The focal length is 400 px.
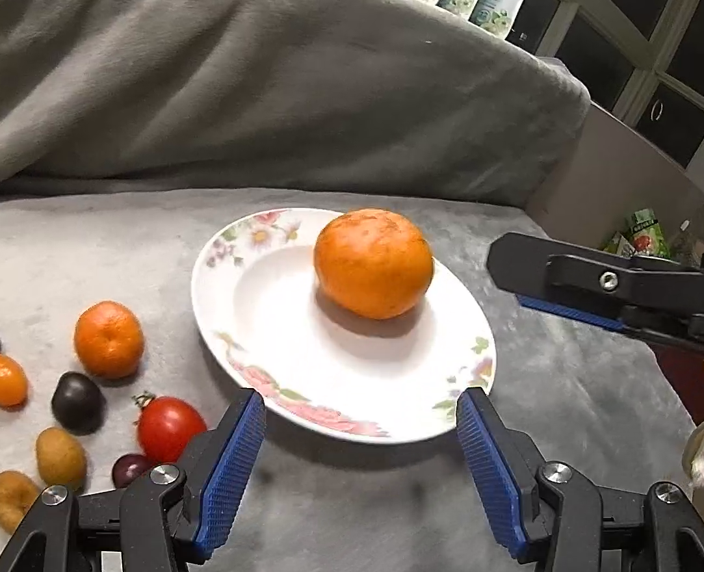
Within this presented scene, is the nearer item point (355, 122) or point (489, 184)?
point (355, 122)

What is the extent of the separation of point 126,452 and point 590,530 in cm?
17.6

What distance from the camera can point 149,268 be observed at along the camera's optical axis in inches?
8.98

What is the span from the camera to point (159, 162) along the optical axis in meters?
0.278

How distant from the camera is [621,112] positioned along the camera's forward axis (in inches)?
58.55

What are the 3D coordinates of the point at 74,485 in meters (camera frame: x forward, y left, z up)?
(0.120, 0.115, -0.081)

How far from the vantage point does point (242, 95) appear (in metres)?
0.263

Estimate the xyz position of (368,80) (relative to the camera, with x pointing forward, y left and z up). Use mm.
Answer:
(298, -13, 169)

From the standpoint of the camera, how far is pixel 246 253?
0.237 m

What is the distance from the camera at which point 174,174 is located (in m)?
0.295

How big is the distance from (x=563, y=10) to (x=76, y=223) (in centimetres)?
158.1

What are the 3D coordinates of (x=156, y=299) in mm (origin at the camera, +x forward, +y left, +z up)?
(214, 115, -7)

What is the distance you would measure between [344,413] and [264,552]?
79 mm

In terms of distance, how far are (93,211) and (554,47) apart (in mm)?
1537

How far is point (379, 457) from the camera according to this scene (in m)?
0.186

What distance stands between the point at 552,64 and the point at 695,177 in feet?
4.928

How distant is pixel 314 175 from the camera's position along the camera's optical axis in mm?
355

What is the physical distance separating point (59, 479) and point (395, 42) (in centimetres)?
35.7

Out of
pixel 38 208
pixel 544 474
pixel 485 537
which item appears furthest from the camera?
pixel 38 208

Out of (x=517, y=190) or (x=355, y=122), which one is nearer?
(x=355, y=122)

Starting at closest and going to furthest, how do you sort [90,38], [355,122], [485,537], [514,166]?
[485,537]
[90,38]
[355,122]
[514,166]

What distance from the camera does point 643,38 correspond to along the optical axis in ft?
3.844

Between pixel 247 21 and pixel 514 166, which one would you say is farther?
pixel 514 166
